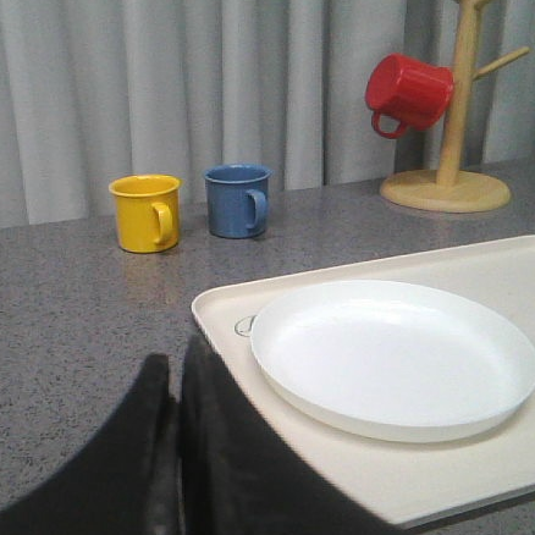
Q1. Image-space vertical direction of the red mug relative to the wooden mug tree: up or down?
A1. up

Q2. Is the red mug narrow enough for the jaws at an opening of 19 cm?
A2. yes

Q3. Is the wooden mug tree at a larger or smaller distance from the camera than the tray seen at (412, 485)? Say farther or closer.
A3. farther

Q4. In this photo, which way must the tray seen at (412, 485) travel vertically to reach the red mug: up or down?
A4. up

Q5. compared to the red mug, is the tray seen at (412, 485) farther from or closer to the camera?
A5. closer

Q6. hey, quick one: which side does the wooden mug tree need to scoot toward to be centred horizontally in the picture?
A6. left

